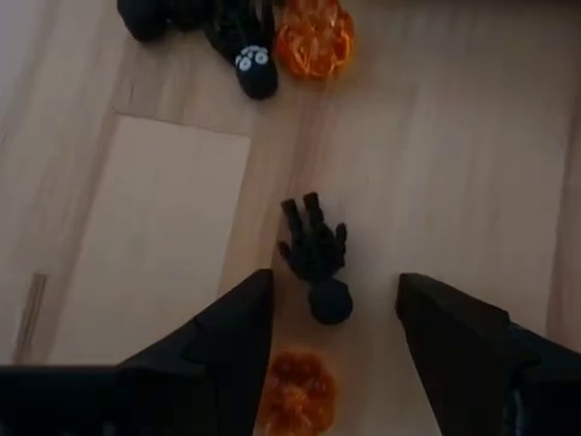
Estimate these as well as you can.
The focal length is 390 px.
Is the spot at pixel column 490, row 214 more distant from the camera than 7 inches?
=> No
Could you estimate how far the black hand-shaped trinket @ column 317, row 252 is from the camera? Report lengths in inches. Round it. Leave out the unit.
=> 4
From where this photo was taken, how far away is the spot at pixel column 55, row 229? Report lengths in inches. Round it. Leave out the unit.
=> 5
